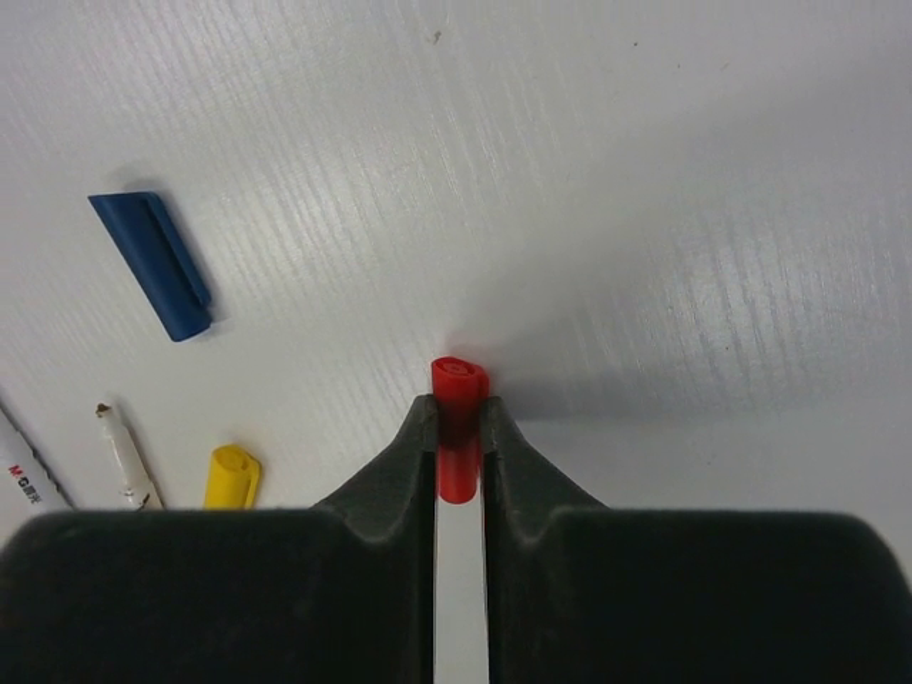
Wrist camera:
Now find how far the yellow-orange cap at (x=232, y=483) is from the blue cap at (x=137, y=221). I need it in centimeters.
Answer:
8.0 centimeters
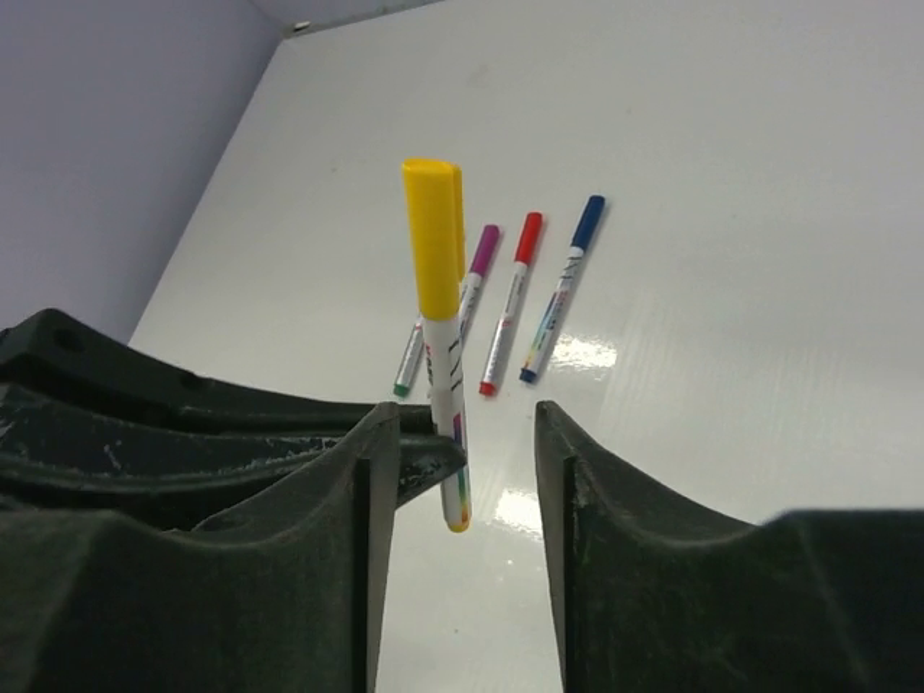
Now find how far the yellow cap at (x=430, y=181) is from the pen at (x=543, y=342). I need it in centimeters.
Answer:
26.5 centimeters
